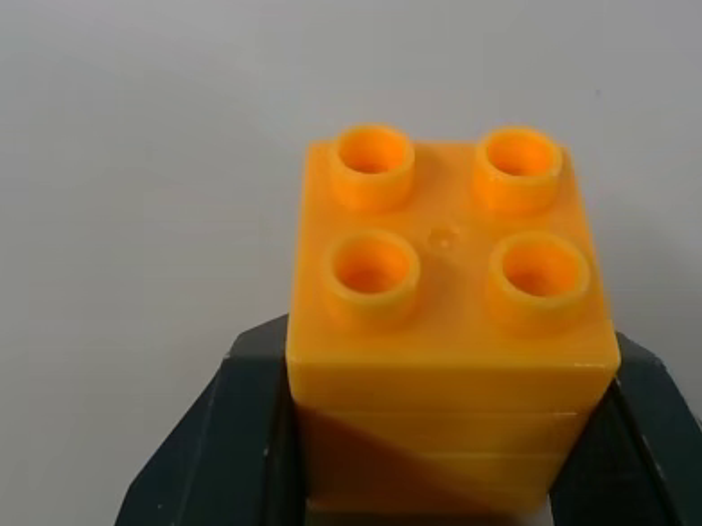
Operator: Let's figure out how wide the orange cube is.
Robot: ~32 mm.
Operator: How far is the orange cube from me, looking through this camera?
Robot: ~69 mm.
